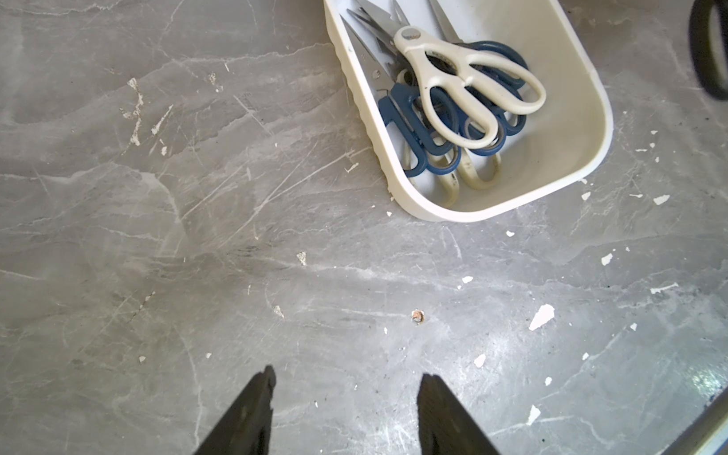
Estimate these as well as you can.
(1) How far away from the viewer does the spot at (149, 56) sit? Answer in a sentence.
Solution: It's about 0.25 metres away.
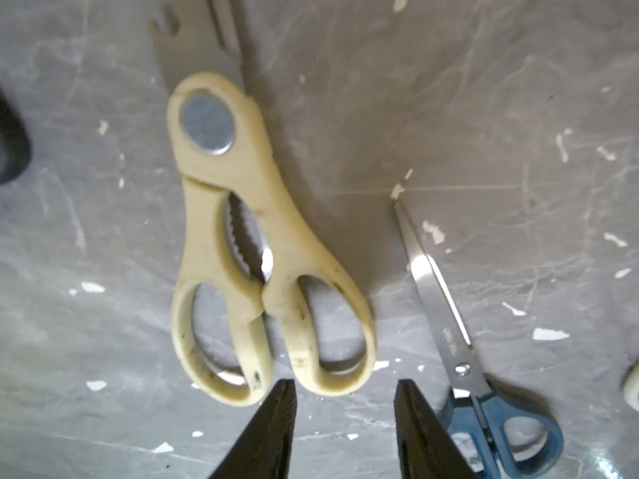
(2) How far away from the viewer does the spot at (436, 24) sit? Answer in a sentence.
Solution: It's about 0.07 metres away.
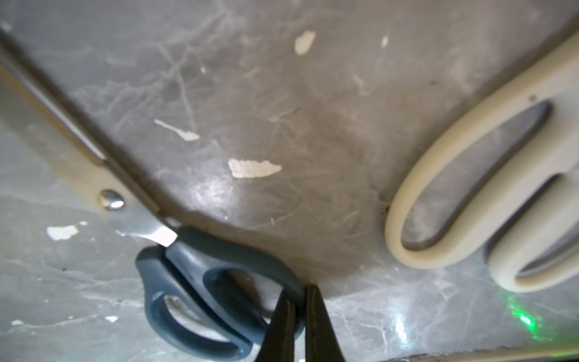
(3) How far away from the viewer does the spot at (122, 328) sit? Answer in a sentence.
Solution: It's about 0.10 metres away.
